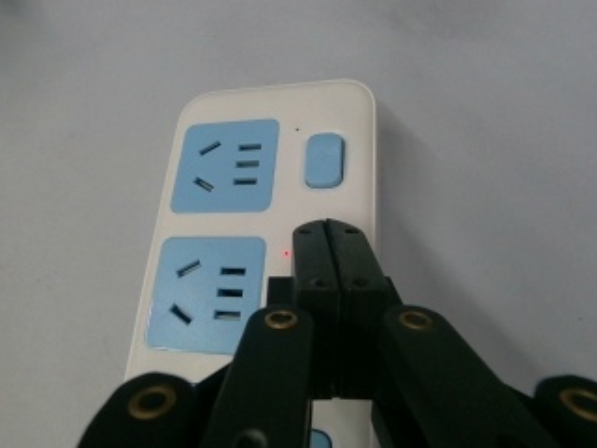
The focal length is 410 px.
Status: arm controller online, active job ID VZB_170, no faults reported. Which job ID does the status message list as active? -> VZB_170
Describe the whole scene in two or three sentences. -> A white power strip with blue socket panels and blue switches lies on a plain grey surface. A black gripper with brass-coloured joint rings reaches in from the bottom and covers part of the strip. A tiny red light glows near the gripper's tip.
What distance is the point at 368,381 from the camera at? -> 0.074 m
Give the 3D distance separating the blue switch at 327,157 and the point at 336,58. -> 0.074 m
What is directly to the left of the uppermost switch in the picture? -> A blue socket panel
What's the as-the-crow-flies distance from the point at 586,94 to the point at 368,381? -> 0.135 m
Of the two, the point at 208,344 and the point at 586,94, which one is farther back? -> the point at 586,94
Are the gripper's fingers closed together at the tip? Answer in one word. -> Yes
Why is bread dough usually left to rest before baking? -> Resting gives the yeast time to produce gas, which makes the dough rise.
